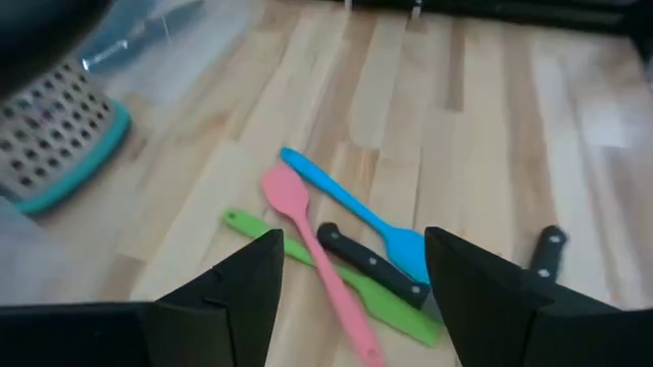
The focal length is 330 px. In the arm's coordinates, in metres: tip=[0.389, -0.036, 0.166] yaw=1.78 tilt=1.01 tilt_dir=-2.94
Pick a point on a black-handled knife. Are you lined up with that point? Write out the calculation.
Black-handled knife: pixel (373, 266)
Where the gripper would land if it went straight down: (343, 355)
Gap right in the image: about 0.026 m
Gap up in the image: about 0.064 m
Image right, in the arm's axes = (cos(yaw), sin(yaw)) = (cos(1.78), sin(1.78)) = (-0.208, 0.978)
Image up, in the arm's axes = (-sin(yaw), cos(yaw)) = (-0.978, -0.208)
Move = gap right * image right + gap up * image up = 0.026 * (-0.208, 0.978) + 0.064 * (-0.978, -0.208) = (-0.068, 0.012) m
Goal = tip + move = (0.389, -0.036) + (-0.068, 0.012) = (0.321, -0.024) m
Length of the move = sqrt((-0.068)^2 + 0.012^2) = 0.069 m
Lined up (within 0.02 m)? 0.069 >= 0.02, so no
